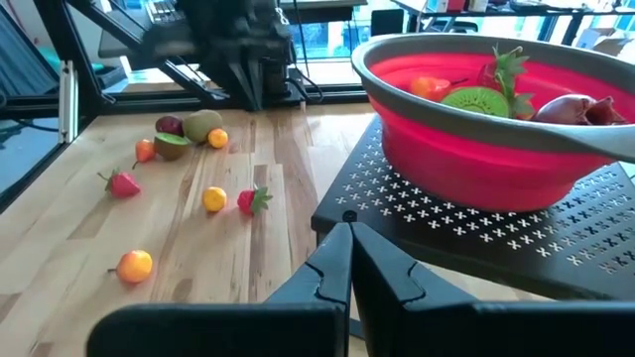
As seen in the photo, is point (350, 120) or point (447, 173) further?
point (350, 120)

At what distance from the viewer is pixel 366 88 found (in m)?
0.200

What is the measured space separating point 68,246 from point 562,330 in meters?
0.461

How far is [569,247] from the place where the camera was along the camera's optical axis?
0.193 metres

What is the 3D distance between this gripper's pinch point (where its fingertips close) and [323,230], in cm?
10.7

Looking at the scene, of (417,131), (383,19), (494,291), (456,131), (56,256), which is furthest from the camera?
(383,19)

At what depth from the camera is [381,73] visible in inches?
10.73

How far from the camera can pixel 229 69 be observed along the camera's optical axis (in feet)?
1.221

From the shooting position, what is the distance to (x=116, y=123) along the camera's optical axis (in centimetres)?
61.5

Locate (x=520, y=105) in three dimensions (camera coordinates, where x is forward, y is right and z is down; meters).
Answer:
(0.237, 0.146, -0.054)

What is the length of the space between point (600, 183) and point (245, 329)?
1.005ft

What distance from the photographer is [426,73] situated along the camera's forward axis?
29.4cm

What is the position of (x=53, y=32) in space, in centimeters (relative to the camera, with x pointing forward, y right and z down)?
(54.4, -46.4, -25.0)

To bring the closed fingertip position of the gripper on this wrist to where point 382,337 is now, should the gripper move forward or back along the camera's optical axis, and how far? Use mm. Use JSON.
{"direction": "back", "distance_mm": 39}

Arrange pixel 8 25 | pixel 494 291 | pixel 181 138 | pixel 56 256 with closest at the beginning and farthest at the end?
pixel 494 291
pixel 56 256
pixel 181 138
pixel 8 25

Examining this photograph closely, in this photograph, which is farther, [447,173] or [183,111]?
[183,111]

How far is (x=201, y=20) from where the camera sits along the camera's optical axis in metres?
0.361

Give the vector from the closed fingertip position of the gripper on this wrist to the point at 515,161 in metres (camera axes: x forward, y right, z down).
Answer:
(0.054, 0.087, -0.027)

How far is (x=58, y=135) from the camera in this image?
0.572 metres

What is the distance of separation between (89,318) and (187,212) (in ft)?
0.500

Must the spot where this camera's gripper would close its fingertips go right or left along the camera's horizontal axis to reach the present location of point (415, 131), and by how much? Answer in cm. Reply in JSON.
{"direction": "right", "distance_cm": 4.2}

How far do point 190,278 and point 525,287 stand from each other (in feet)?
0.976

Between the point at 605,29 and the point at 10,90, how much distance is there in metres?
5.517

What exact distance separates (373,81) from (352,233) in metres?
0.118

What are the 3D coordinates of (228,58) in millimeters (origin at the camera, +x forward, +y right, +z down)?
(370, -110, -139)

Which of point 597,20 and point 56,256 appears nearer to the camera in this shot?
point 56,256

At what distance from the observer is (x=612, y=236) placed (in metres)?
0.200
